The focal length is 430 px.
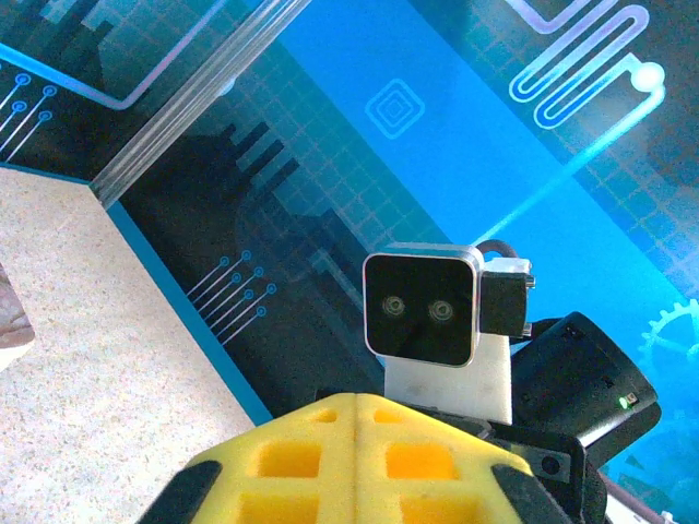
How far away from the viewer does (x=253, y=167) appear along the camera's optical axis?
73.1cm

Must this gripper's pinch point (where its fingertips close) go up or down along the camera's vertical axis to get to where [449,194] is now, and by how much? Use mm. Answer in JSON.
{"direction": "up", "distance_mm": 136}

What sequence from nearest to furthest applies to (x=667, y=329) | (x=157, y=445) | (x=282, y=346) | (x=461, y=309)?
(x=461, y=309), (x=157, y=445), (x=667, y=329), (x=282, y=346)

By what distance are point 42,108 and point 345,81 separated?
444mm

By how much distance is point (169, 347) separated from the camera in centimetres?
61.7

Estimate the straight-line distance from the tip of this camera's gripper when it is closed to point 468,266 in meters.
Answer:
0.07

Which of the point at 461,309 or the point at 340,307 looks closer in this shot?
the point at 461,309

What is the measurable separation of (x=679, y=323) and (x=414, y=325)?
602 mm

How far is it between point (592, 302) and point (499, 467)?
2.079ft

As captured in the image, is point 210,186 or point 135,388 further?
point 210,186

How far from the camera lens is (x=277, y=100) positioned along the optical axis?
0.72 metres

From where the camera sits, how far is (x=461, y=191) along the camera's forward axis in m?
0.65

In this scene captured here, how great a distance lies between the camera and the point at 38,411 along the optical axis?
1.321ft

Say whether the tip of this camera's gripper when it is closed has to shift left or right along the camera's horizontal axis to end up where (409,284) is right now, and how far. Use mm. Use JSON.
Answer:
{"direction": "right", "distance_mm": 20}

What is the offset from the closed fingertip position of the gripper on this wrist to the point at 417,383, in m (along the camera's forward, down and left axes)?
(0.087, 0.017, -0.028)

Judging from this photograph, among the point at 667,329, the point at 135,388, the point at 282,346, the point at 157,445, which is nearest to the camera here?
the point at 157,445

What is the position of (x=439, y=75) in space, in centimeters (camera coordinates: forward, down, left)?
(65.4, -28.7, -13.9)

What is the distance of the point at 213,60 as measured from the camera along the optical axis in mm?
712

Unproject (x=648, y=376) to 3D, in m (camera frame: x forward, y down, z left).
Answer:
(0.588, 0.160, -0.418)

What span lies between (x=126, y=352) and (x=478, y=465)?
577 mm

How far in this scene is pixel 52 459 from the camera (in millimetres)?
385

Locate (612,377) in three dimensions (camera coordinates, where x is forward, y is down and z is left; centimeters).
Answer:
(19.8, 5.4, -12.3)

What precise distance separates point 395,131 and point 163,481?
0.57 meters

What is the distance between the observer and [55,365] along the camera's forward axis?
450mm

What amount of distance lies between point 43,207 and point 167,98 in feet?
0.89

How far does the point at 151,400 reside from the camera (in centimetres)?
52.3

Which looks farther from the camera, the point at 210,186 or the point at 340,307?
the point at 210,186
